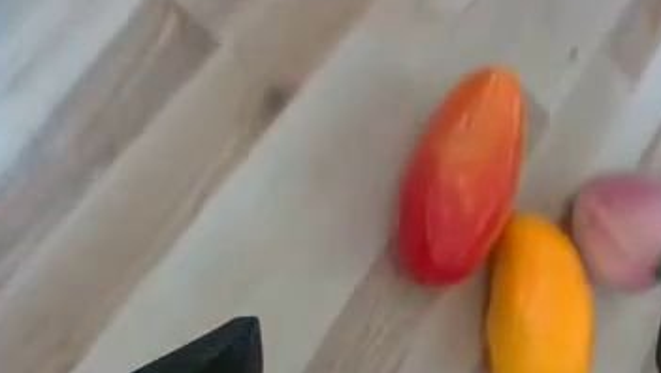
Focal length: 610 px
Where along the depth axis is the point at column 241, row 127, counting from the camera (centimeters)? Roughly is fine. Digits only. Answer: 32
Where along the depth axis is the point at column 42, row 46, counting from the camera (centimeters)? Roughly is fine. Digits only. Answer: 29
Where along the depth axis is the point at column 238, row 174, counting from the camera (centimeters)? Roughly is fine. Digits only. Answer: 32
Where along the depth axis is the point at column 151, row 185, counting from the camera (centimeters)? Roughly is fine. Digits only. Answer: 30
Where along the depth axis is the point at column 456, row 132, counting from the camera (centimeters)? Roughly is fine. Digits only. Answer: 31
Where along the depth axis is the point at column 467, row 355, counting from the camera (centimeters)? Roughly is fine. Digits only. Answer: 35
